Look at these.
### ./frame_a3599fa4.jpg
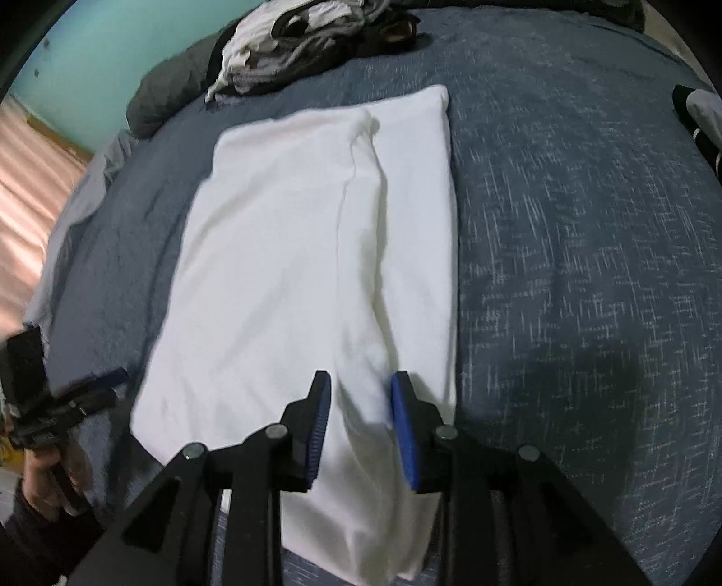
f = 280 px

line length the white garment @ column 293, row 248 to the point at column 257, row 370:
7.8 centimeters
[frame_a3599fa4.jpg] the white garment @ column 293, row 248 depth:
16.9 centimeters
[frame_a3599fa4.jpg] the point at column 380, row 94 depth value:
22.8 centimeters
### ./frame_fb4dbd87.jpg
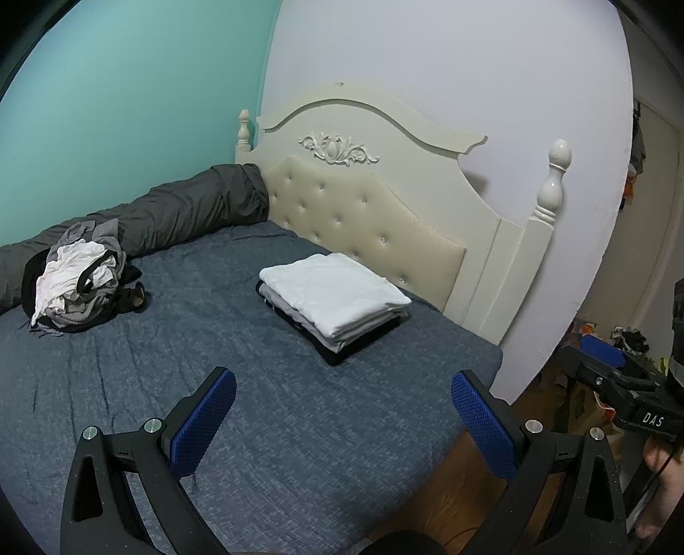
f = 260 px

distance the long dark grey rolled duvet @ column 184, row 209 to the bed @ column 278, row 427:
93.7 centimeters
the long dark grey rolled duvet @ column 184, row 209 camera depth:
91.7 centimeters
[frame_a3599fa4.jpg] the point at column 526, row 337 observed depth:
11.3 centimeters
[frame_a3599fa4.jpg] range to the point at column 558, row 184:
12.9 centimeters
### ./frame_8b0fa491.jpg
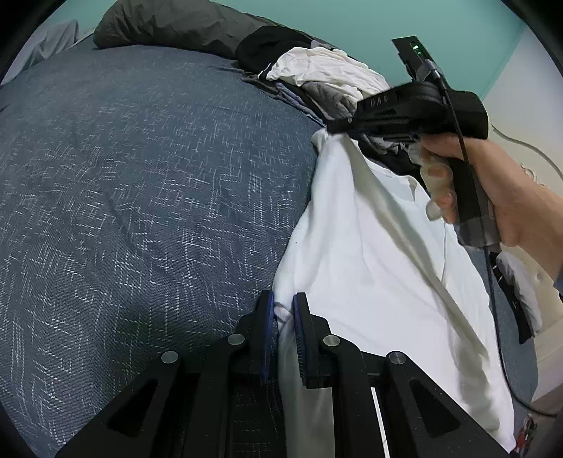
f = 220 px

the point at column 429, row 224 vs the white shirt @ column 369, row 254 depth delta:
13.2 centimeters
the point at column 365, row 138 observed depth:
37.5 centimeters
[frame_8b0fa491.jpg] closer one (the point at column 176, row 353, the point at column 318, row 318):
the point at column 176, row 353
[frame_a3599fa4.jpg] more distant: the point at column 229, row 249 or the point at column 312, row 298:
the point at column 229, row 249
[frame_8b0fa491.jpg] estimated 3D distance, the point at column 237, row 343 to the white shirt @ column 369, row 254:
14.6 centimeters
